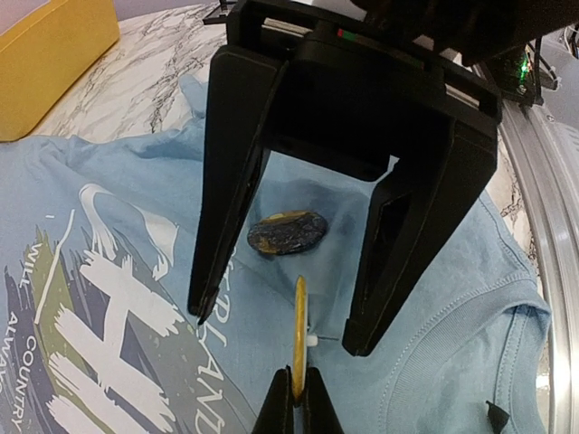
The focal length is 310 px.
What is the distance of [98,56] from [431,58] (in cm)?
49.3

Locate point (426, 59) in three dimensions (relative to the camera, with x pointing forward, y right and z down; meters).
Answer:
(0.085, 0.044, -0.055)

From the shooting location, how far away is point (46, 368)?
143 millimetres

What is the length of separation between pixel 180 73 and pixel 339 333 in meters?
0.316

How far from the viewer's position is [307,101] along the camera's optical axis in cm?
9.4

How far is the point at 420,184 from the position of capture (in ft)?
0.302

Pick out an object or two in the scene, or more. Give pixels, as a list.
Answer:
- brooch (298, 334)

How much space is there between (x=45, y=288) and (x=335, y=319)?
21.0 centimetres

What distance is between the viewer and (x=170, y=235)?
0.190 metres

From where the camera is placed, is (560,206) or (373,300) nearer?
(373,300)

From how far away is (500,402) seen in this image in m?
0.121

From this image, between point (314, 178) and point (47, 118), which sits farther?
point (47, 118)

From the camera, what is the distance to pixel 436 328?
0.485 feet

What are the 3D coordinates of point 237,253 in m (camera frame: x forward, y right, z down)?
(0.177, -0.034, 0.018)

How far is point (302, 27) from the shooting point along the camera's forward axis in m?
0.084

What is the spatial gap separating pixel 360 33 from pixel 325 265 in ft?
0.395

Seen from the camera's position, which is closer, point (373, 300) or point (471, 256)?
point (373, 300)

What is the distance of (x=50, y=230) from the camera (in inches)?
7.92
